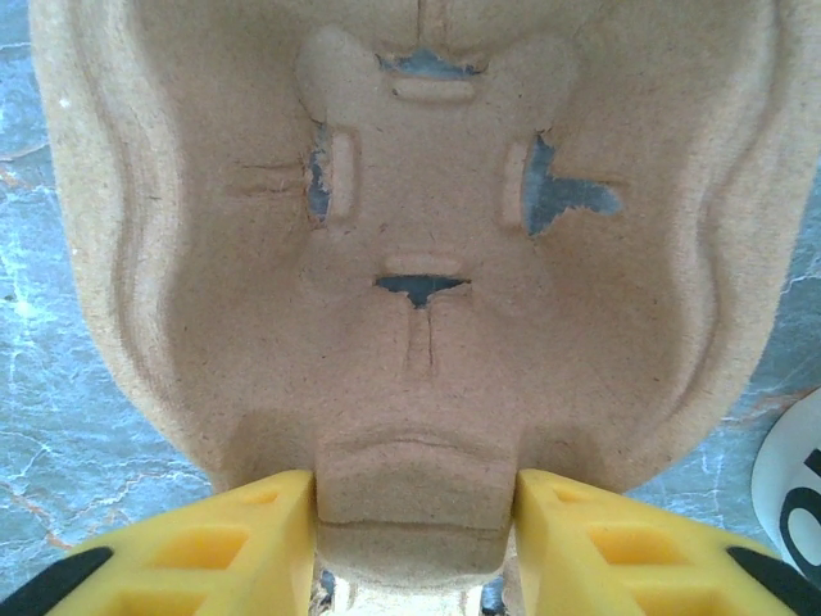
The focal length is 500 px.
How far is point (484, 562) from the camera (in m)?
0.09
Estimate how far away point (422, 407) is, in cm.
8.6
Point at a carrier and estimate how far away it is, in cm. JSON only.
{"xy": [411, 193], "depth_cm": 11.2}
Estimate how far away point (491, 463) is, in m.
0.08
